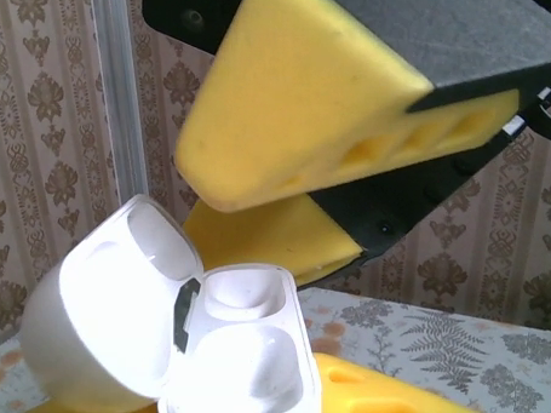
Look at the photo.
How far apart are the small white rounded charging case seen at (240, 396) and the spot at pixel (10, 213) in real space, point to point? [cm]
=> Roughly 68.4 cm in a straight line.
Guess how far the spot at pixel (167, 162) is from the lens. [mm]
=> That's 830 mm.
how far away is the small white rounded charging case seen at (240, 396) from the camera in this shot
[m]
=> About 0.059 m from the camera.
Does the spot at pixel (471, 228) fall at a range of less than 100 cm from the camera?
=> Yes
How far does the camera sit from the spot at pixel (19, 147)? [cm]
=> Looks like 63.7 cm.
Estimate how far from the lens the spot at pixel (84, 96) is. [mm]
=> Somewhere near 739 mm.
